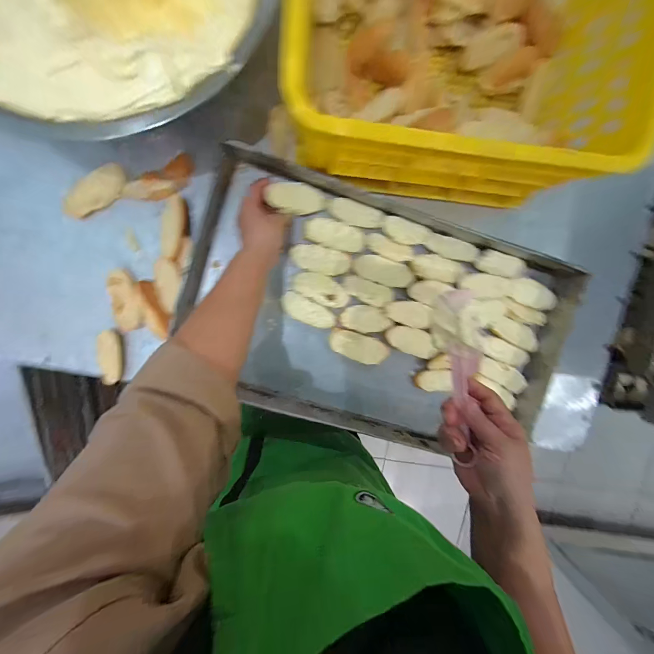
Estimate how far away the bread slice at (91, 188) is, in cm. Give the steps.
Edges: (63, 208), (125, 175)
Real span ~ 10.6 cm
Apparent span = sqrt((125 - 63)**2 + (208 - 175)**2) = 70 px
Focal length ~ 310 px
Distance = focal length * real span / apparent span = 310 * 10.6 / 70 = 46.9 cm
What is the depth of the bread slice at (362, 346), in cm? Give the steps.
Edges: (329, 336), (388, 355)
Real span ~ 10.7 cm
Apparent span = sqrt((388 - 329)**2 + (355 - 336)**2) = 62 px
Distance = focal length * real span / apparent span = 310 * 10.7 / 62 = 53.5 cm
